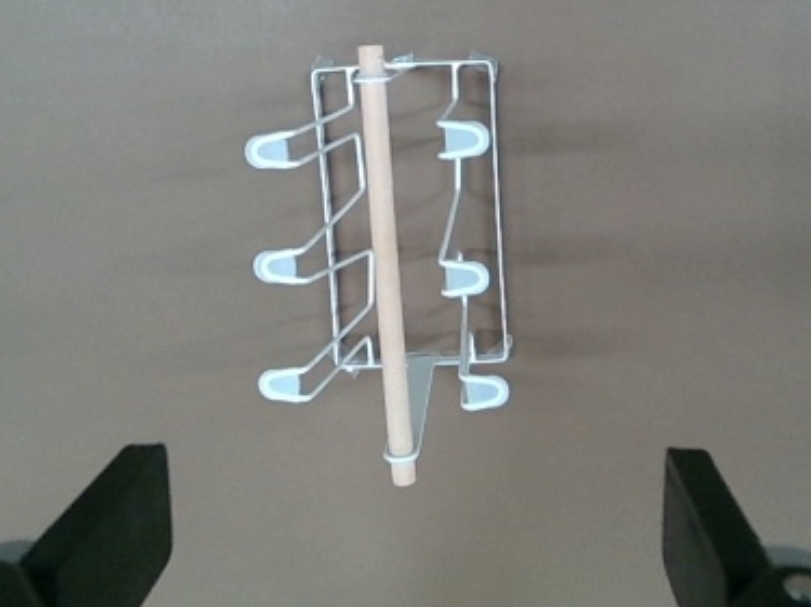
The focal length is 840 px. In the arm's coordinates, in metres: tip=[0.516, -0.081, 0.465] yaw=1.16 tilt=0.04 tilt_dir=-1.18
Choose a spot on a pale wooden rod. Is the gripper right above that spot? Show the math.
Pale wooden rod: pixel (388, 279)
Going straight down, the gripper lands at: (475, 191)
Offset right in the picture ≈ -0.044 m
Offset up in the picture ≈ -0.025 m
Picture right, in the arm's axes = (cos(yaw), sin(yaw)) = (cos(1.16), sin(1.16)) = (0.399, 0.917)
Picture up, in the arm's axes = (-sin(yaw), cos(yaw)) = (-0.917, 0.399)
Move = offset right · picture right + offset up · picture up = -0.044 · (0.399, 0.917) + (-0.025) · (-0.917, 0.399) = (0.005, -0.050) m
New position = tip + move = (0.516, -0.081) + (0.005, -0.050) = (0.521, -0.131) m
Distance to move = √(0.005² + (-0.050)²) = 0.050 m
Lined up (within 0.02 m)? 0.050 ≥ 0.02, so no
